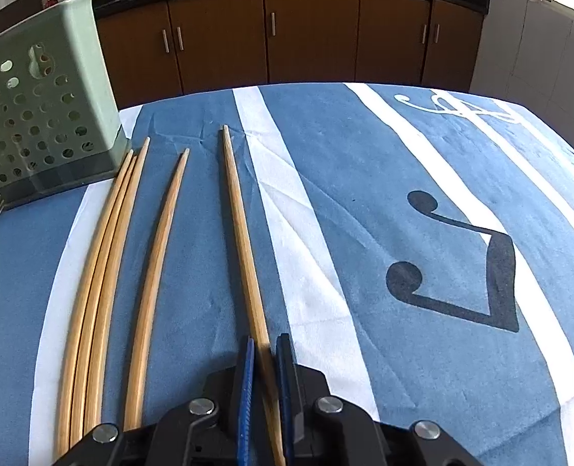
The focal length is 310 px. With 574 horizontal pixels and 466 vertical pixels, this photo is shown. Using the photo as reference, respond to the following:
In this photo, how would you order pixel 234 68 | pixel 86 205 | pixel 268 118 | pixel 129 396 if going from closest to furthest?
pixel 129 396 < pixel 86 205 < pixel 268 118 < pixel 234 68

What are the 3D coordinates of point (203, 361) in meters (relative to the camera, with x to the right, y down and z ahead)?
(-0.035, 0.054, 0.122)

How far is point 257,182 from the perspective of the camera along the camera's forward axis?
0.673ft

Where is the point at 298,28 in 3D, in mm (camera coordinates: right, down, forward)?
(66, -882, 1142)

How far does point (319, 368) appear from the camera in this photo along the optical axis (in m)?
0.121

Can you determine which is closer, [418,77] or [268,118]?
[268,118]

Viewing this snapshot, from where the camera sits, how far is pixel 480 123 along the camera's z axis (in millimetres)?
308

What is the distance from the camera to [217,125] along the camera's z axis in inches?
10.43

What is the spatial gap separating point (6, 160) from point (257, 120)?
221 mm

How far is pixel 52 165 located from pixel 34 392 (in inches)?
6.76

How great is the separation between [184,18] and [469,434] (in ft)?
4.588

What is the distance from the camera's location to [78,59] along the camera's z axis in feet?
0.476

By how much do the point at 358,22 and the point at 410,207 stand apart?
136.3 centimetres

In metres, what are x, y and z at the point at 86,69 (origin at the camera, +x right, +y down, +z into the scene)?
(-0.128, -0.113, 0.156)

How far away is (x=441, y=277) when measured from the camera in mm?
154

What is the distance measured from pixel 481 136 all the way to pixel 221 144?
0.269 meters

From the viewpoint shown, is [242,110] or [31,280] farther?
[242,110]

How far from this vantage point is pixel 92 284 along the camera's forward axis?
0.464 ft

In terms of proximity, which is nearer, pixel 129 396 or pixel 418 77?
pixel 129 396

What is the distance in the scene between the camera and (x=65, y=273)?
5.98 inches

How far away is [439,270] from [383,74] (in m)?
1.508

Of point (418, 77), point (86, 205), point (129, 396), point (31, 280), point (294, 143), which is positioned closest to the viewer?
point (129, 396)

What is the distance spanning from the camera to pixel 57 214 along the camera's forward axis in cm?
18.9
